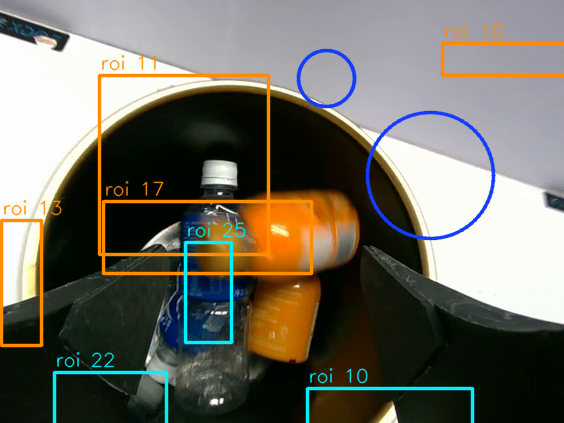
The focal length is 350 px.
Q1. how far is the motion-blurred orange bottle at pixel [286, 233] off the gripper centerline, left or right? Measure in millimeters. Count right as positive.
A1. 13

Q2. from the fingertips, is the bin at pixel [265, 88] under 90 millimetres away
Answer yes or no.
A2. No.

